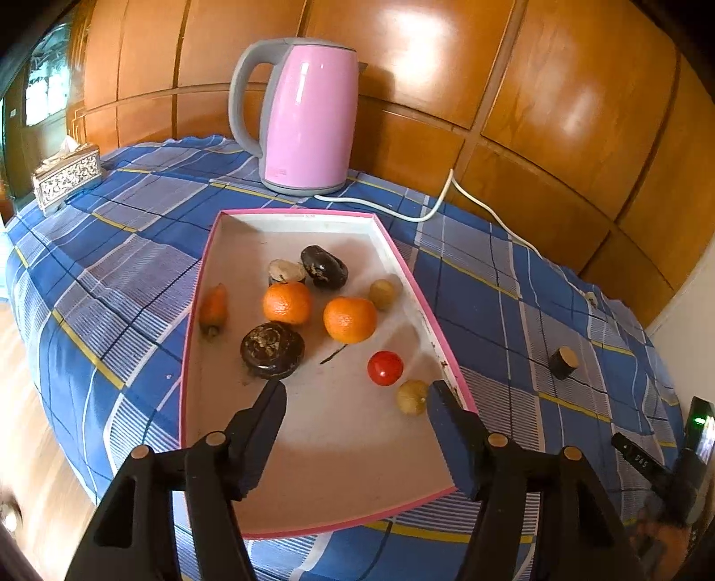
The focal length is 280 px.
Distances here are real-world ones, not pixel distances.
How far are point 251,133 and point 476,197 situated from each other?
51.7 centimetres

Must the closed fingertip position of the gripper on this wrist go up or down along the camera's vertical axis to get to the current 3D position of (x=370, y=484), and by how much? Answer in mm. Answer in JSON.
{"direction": "down", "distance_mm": 75}

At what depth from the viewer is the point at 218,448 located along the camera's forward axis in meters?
0.067

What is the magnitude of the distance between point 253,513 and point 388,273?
0.810 feet

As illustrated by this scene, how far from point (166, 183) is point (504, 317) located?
57.0cm

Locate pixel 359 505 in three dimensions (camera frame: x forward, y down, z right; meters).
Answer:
(0.138, 0.119, 0.003)

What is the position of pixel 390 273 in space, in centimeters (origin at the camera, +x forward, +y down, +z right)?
(28.0, -3.9, 3.6)

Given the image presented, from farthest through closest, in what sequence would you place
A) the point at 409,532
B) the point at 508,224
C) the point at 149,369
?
the point at 508,224, the point at 149,369, the point at 409,532

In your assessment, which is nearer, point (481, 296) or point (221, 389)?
point (221, 389)

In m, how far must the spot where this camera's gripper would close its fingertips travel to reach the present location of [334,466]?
0.068

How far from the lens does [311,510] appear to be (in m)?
0.131

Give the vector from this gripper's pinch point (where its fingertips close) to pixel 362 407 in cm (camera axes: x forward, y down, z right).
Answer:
(5.5, 3.3, 0.5)

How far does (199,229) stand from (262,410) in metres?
0.289

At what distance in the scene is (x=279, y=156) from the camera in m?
0.333

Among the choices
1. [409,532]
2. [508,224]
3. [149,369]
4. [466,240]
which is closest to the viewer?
[409,532]

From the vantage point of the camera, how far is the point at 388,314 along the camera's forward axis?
249 mm

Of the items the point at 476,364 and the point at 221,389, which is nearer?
the point at 221,389

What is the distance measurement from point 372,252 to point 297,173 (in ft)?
0.557

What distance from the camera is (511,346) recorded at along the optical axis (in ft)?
0.904

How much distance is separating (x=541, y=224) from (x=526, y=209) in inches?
1.96

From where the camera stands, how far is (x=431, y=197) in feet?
1.574

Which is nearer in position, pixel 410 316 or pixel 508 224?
pixel 410 316

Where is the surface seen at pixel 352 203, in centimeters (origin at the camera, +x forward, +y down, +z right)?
(38.6, -16.1, -0.5)

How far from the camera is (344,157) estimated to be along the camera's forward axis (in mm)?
371

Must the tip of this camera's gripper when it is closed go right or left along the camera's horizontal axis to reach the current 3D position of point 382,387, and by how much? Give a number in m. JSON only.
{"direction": "right", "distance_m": 0.021}

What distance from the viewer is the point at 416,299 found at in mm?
239

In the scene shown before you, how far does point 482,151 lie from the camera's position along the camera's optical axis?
41.4 centimetres
